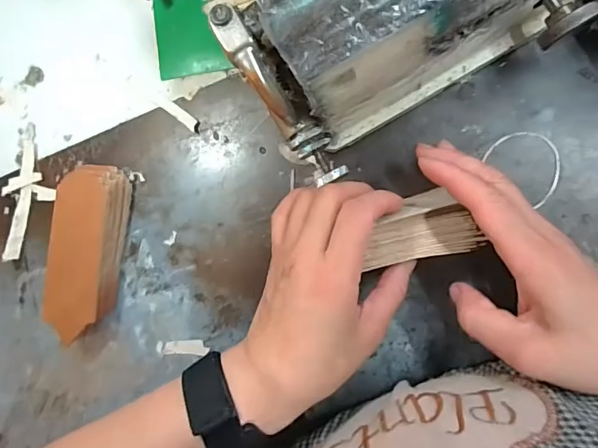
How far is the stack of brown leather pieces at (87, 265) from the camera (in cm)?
32.7
